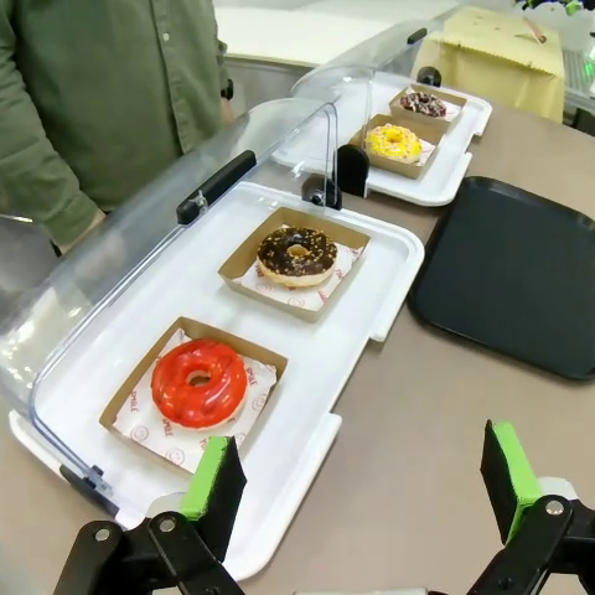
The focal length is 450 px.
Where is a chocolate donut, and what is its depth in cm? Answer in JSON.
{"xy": [295, 254], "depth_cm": 52.1}
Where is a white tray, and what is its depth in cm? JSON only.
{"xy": [182, 284], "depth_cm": 52.1}
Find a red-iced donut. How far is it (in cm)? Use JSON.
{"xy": [193, 403], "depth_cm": 38.6}
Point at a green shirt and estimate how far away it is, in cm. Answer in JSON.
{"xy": [83, 96], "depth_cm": 47.9}
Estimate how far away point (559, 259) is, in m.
0.59
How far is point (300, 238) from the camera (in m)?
0.54
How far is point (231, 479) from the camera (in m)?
0.13
